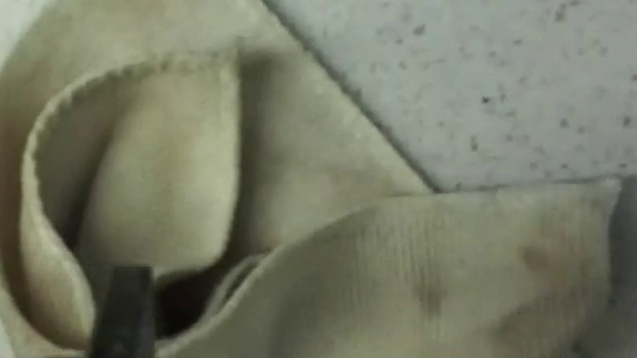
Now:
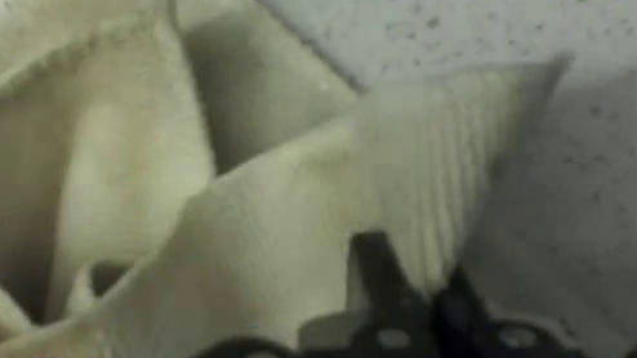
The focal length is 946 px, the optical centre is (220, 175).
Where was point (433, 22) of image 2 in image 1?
[420, 30]
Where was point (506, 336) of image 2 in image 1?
on the gripper
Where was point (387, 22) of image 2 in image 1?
[379, 27]
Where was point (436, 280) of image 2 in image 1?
on the gripper
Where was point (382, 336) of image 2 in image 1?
on the gripper
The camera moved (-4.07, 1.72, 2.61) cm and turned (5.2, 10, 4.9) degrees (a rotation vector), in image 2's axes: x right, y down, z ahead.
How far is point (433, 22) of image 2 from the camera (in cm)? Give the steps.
Same point in image 1: (420, 30)
Lens distortion: small
Corrected for the turn = (420, 30) rotated by (-5.2, -10, -4.9) degrees = (242, 110)
Disparity in x = 242 - 433 = -191 px
Pixels from centre = 242 - 220 = 22 px
Depth = (focal length * move right - pixels from centre * move ahead) / disparity = (946 * (-4.07) - 22 * 2.61) / (-191) = (-3850.22 - 57.42) / (-191) = -3907.64 / (-191) = 20.5 cm
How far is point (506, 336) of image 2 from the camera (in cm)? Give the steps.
Same point in image 1: it moves with the camera, so can't triangulate
Depth by eye ~ 12.8 cm
